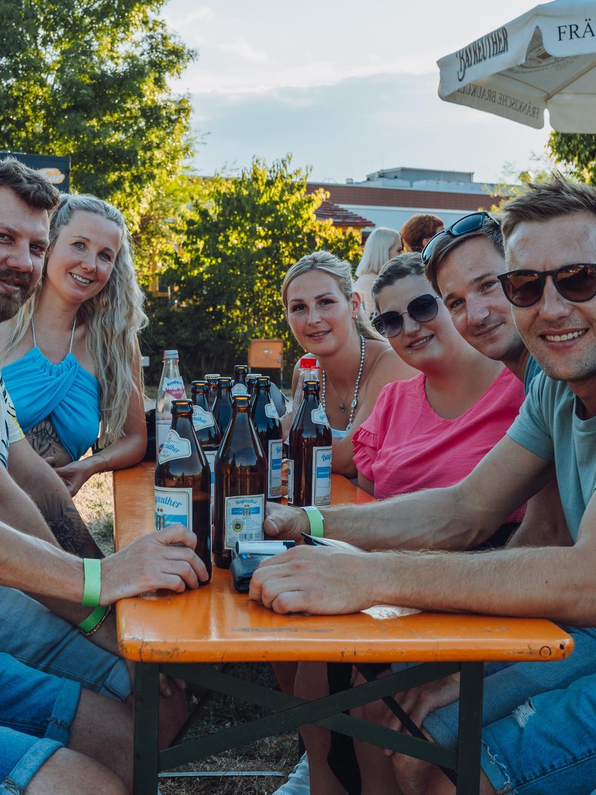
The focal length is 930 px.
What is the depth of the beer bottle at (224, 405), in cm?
335.5
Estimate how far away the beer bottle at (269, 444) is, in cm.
293.4
